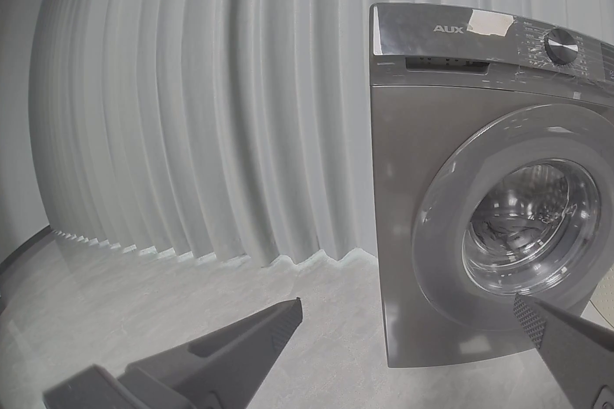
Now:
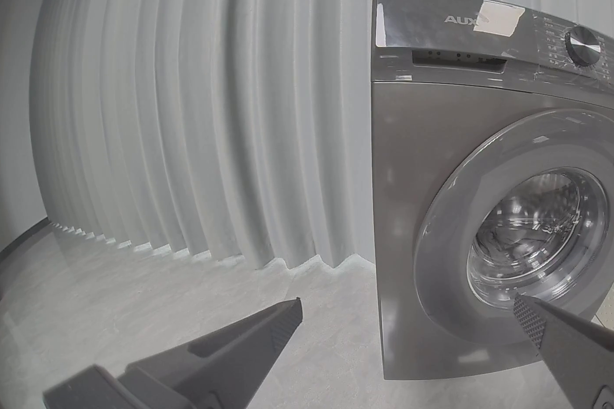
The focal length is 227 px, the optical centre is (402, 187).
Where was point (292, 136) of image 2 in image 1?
[294, 137]
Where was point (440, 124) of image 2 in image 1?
[432, 122]
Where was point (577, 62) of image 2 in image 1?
[555, 61]
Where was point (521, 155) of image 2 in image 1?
[507, 148]
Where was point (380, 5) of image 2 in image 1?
[376, 17]
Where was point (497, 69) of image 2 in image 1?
[482, 71]
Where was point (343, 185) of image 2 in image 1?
[345, 184]
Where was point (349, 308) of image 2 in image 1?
[353, 302]
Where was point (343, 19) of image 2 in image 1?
[341, 24]
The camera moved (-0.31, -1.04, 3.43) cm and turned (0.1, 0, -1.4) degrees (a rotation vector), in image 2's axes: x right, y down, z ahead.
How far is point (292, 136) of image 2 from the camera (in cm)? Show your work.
In image 1: (294, 137)
Lens distortion: too large to triangulate
Estimated depth ≈ 81.2 cm
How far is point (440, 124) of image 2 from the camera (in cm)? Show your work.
In image 1: (432, 122)
Lens distortion: small
Without the rotation = (432, 122) rotated by (-0.1, 0, 1.4) degrees = (434, 123)
Shift in x = 434 - 440 = -6 px, too small to triangulate
Estimated depth ≈ 28.2 cm
